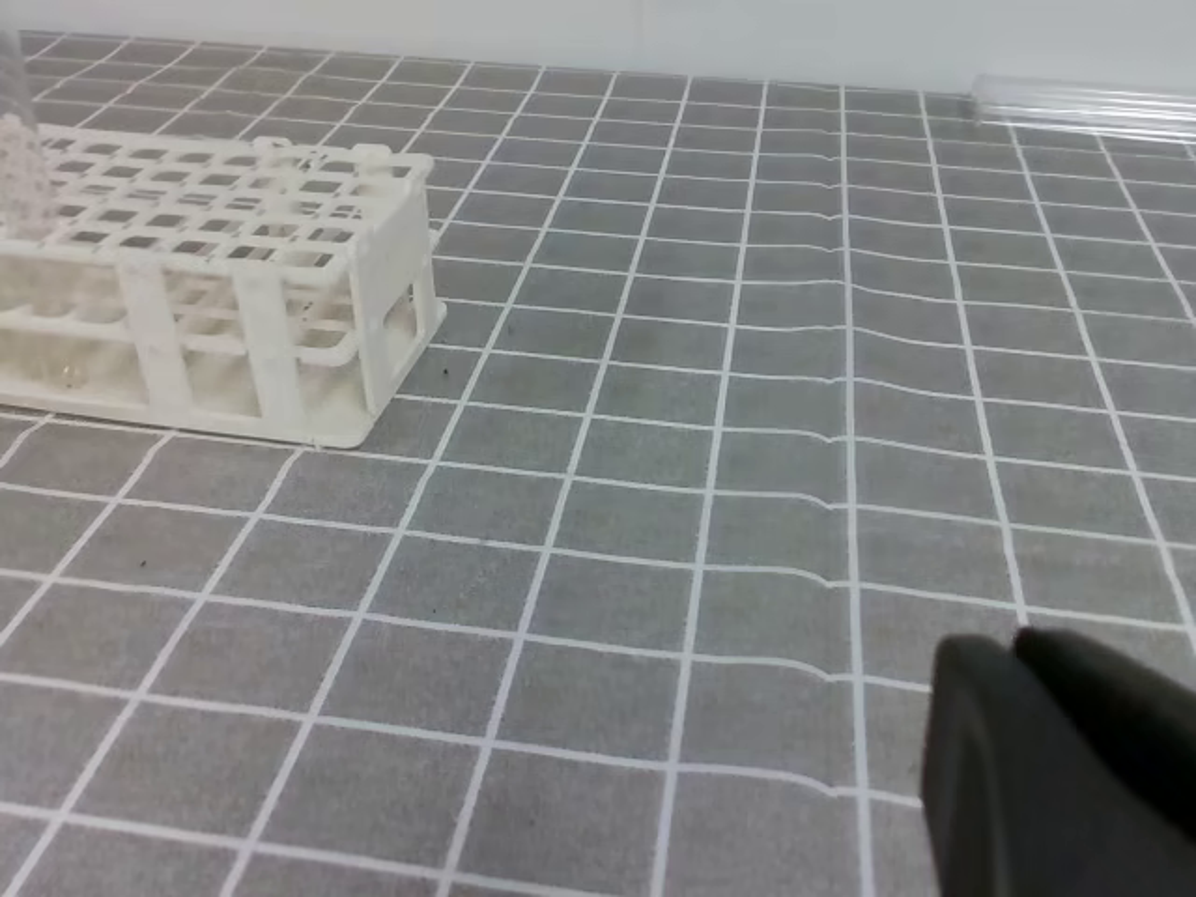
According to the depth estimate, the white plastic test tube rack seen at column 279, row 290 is 0.362 m from the camera.
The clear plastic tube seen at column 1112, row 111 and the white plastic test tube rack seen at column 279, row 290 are 0.525 m apart.
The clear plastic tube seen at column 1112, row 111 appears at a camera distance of 0.661 m.
